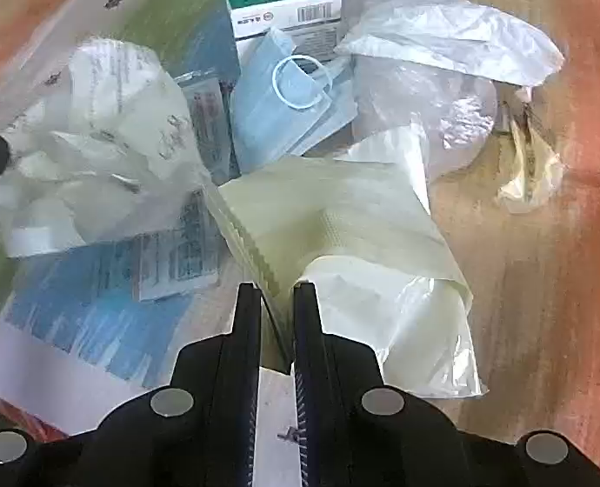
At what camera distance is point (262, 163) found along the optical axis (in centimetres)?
33.6

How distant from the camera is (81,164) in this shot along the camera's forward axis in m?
0.200

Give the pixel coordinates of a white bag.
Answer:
(104,135)

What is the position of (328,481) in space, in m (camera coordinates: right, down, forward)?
(0.004, 0.034, 0.071)

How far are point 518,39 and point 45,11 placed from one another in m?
0.541

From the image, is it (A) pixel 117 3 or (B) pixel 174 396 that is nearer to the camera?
(B) pixel 174 396

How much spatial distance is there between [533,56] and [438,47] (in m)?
0.052

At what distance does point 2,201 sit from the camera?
0.656 ft

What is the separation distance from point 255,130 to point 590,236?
21.7cm

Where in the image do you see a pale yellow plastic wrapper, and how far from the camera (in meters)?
[365, 248], 0.156 meters

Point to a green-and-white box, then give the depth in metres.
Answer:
(287, 9), 0.300 metres

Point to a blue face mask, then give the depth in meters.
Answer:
(291,100), 0.312 meters

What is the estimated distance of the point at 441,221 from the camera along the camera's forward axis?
29.9cm

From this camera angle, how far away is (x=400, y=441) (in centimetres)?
7.1

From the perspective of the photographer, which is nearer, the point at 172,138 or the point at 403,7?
the point at 172,138

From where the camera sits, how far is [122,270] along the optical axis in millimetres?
321

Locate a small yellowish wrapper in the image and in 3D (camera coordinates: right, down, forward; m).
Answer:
(530, 161), at (0.131, -0.043, 0.281)

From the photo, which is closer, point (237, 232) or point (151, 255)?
point (237, 232)

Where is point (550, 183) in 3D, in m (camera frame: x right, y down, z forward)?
(0.142, -0.030, 0.278)

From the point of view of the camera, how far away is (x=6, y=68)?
1.598 feet

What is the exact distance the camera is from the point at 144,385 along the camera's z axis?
0.279m

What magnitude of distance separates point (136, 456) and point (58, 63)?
49.8 centimetres
